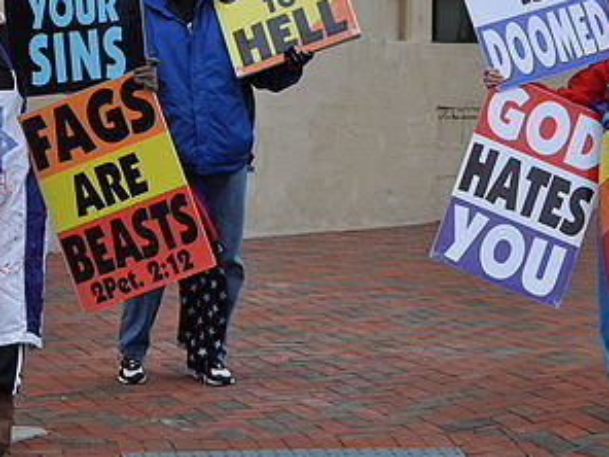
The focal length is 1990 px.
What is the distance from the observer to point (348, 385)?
8.87 metres

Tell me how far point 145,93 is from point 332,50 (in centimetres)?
752

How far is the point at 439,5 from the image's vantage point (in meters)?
17.4

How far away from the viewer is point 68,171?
7.73 meters

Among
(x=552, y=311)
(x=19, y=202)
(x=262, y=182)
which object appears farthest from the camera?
(x=262, y=182)

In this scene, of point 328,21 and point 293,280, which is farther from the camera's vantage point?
point 293,280

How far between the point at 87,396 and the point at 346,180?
24.2 feet

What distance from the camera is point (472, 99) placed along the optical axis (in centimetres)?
1707

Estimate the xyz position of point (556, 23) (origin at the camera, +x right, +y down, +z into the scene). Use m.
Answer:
(1.02, -0.83, 8.07)

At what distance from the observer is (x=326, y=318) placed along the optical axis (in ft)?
35.8

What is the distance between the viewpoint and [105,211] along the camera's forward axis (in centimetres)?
782

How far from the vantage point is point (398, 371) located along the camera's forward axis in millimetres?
9276

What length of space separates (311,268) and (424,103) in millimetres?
3780

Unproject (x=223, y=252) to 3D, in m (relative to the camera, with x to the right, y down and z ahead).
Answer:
(-0.35, 0.10, 8.59)

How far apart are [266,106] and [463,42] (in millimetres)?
3370

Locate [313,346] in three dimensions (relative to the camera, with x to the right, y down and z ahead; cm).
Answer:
(5, 59, 992)

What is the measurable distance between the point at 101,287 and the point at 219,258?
838 millimetres

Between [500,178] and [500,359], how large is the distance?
181cm

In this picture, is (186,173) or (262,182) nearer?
(186,173)

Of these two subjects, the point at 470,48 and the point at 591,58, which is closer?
the point at 591,58

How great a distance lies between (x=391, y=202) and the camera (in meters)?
16.2

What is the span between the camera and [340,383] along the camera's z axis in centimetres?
891

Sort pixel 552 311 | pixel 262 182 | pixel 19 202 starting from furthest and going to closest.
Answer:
pixel 262 182 > pixel 552 311 > pixel 19 202
